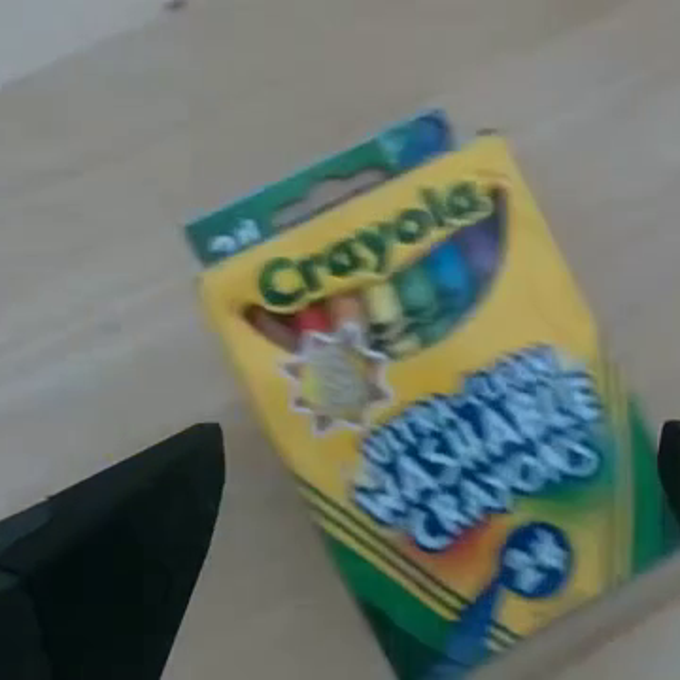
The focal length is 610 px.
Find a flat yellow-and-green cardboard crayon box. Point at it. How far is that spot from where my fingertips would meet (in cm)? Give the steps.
Where the fingertips would meet: at (446, 452), depth ≈ 11.0 cm
Flat yellow-and-green cardboard crayon box: at (424, 369), depth ≈ 12.8 cm
Forward = object depth - fingertip depth = 12.8 - 11.0 = 1.8 cm
Right of the fingertips ≈ -0.3 cm
Down from the fingertips ≈ -1.4 cm
Total distance = sqrt(forward^2 + right^2 + down^2) = sqrt(1.8^2 + (-0.3)^2 + (-1.4)^2) = 2.3 cm
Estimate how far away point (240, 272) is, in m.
0.125
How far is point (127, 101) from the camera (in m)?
0.149
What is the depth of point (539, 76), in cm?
16.3
